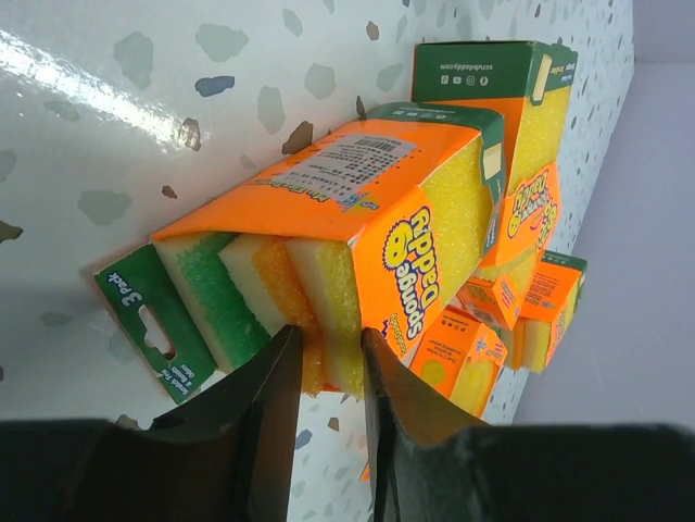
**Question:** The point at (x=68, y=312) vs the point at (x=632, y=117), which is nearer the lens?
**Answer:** point at (x=68, y=312)

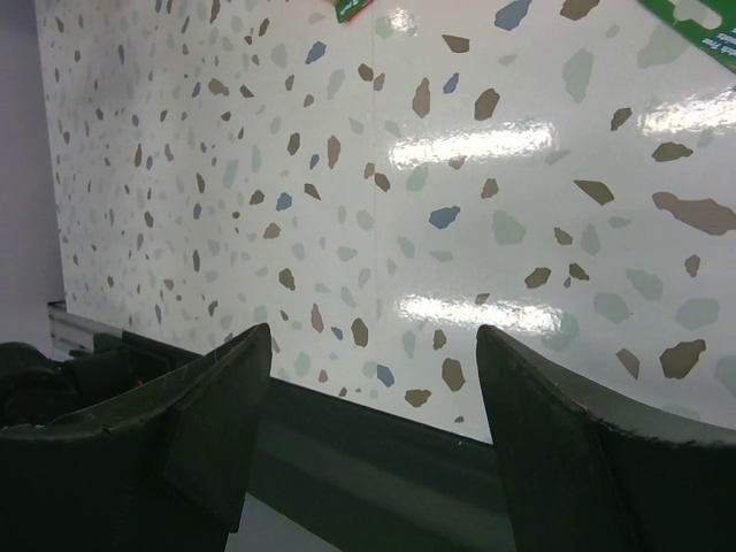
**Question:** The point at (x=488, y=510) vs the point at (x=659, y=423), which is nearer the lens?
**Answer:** point at (x=659, y=423)

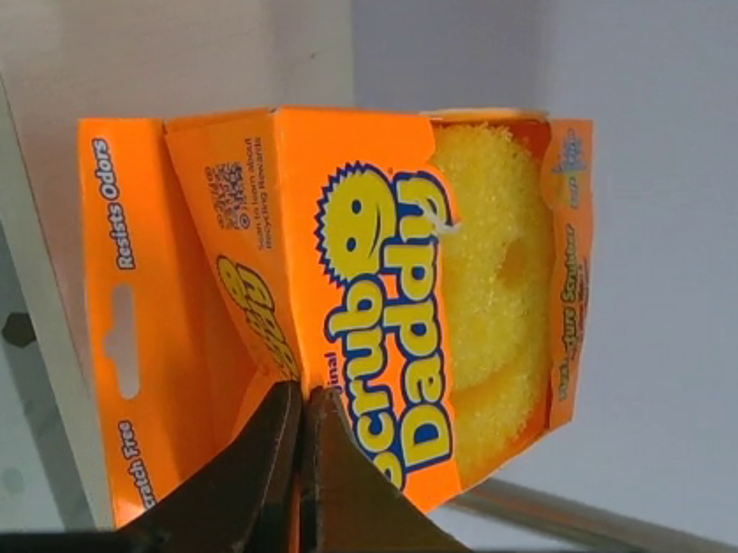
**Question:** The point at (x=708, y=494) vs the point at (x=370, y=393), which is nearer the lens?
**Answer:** point at (x=370, y=393)

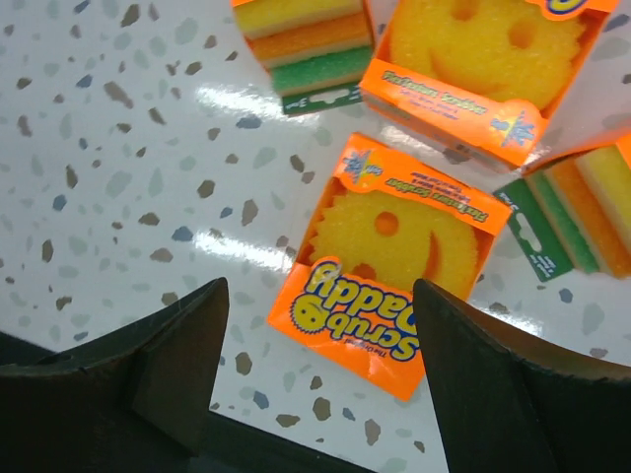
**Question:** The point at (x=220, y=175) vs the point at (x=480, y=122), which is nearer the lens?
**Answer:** point at (x=480, y=122)

